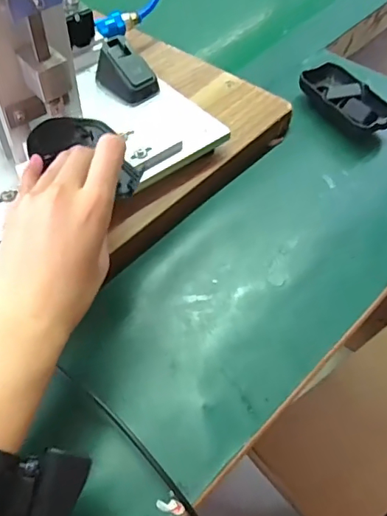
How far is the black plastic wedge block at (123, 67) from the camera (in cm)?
50.8
